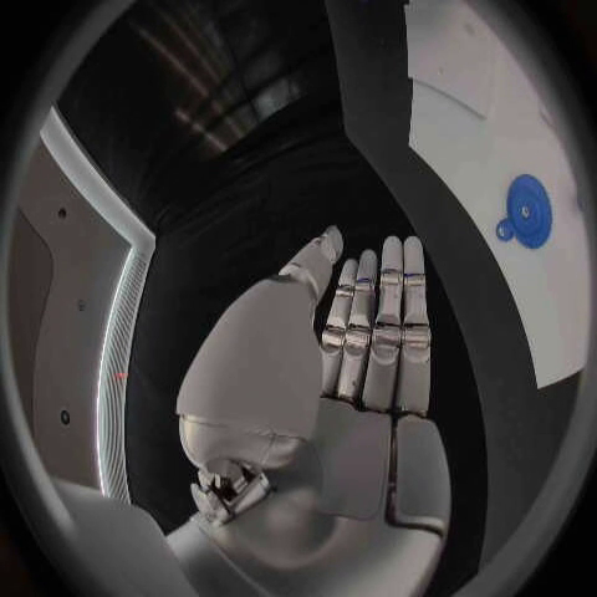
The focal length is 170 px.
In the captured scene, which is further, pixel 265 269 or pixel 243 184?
pixel 243 184

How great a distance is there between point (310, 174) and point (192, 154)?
2.999ft

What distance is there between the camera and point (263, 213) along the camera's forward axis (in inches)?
35.99

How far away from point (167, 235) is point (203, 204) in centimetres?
43.4

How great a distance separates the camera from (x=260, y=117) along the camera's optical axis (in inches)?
35.06

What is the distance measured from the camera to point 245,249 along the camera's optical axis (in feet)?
2.867

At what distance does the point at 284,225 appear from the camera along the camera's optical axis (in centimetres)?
85.3

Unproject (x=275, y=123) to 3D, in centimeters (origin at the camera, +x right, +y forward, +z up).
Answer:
(-19.0, 95.0, 99.1)

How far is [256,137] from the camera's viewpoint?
100.1 cm

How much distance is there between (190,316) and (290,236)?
0.667 metres

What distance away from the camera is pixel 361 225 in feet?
2.469

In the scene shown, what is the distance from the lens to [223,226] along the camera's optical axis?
3.186 feet

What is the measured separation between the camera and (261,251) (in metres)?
0.841

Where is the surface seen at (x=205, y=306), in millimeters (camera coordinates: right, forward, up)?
(-527, 842, -32)

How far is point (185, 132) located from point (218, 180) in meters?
0.396

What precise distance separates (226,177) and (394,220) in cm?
115.7

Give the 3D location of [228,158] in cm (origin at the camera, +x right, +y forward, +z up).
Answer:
(-57.1, 106.8, 86.8)

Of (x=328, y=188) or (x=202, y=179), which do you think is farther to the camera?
(x=202, y=179)

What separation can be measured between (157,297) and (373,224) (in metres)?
1.466

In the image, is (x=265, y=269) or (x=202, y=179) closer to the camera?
(x=265, y=269)

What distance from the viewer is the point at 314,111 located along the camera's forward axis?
920mm
